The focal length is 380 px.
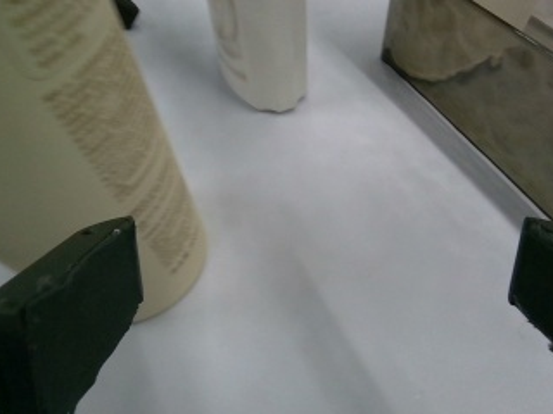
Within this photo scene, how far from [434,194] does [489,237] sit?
38 millimetres

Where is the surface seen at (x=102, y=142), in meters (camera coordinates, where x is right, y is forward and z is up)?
(-0.050, 0.110, 0.019)

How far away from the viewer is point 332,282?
0.636 ft

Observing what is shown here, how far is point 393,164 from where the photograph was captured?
0.768ft

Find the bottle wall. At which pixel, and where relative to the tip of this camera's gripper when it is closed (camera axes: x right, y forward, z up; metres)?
[82,147], offset (-0.067, -0.007, 0.023)

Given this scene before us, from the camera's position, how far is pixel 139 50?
0.320 metres

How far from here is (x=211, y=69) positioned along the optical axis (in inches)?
11.78

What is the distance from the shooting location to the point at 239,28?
0.727 feet

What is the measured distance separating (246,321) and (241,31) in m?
0.165

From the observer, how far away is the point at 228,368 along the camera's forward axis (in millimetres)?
174

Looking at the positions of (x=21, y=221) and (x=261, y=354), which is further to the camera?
(x=261, y=354)

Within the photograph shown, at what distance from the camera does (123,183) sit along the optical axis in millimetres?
123

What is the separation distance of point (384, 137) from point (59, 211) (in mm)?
197

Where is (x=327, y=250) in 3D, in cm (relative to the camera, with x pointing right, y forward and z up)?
(2.8, 20.4, -2.4)

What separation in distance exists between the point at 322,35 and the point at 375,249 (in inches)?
8.03

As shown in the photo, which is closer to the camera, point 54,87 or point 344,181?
point 54,87

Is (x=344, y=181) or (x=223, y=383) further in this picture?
(x=344, y=181)

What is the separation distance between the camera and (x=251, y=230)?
0.215m
